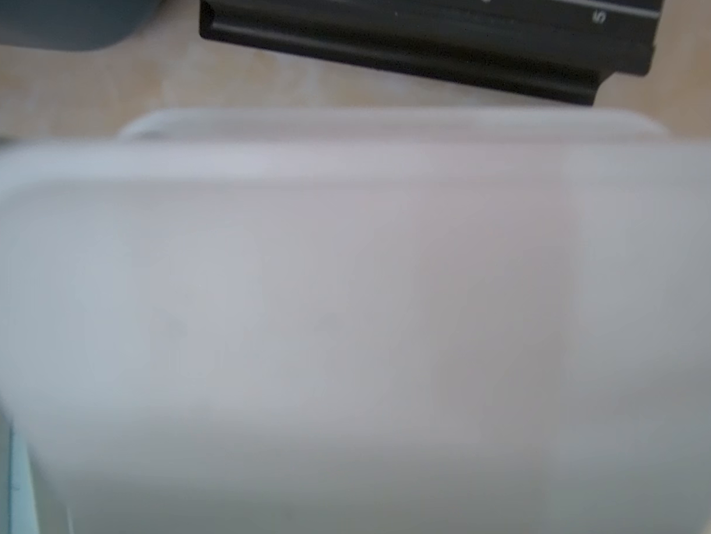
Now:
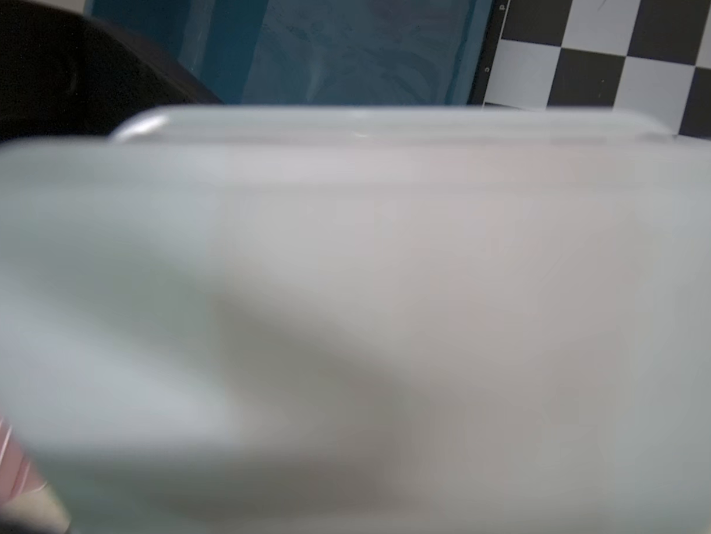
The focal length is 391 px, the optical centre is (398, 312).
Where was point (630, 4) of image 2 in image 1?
out of view
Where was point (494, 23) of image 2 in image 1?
out of view
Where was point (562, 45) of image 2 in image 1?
out of view
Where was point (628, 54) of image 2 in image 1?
out of view
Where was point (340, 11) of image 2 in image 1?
out of view
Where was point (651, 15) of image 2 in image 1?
out of view
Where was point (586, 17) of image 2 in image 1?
out of view
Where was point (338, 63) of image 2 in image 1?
out of view
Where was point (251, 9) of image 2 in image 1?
out of view
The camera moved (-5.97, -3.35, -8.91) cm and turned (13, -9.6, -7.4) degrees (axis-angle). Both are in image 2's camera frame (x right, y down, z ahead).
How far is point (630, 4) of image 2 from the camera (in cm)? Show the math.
Same point in image 1: out of view, so can't triangulate
Depth by eye ≈ 21.9 cm
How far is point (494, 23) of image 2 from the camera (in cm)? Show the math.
Same point in image 1: out of view, so can't triangulate
Depth by eye ≈ 23.3 cm
